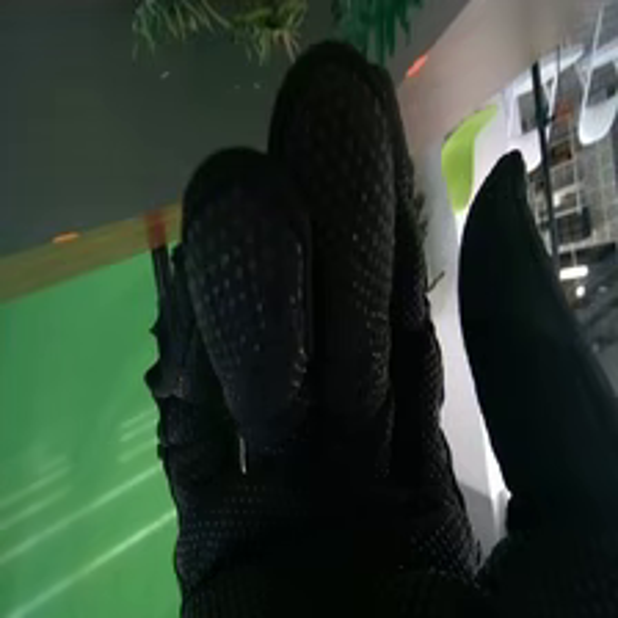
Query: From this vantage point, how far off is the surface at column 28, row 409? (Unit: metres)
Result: 1.018 m
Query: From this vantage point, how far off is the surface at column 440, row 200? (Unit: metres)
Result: 2.737 m
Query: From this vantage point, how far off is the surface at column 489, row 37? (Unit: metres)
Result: 0.287 m
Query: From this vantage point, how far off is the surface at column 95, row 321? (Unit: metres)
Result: 1.075 m
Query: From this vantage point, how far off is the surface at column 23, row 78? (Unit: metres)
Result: 0.136 m
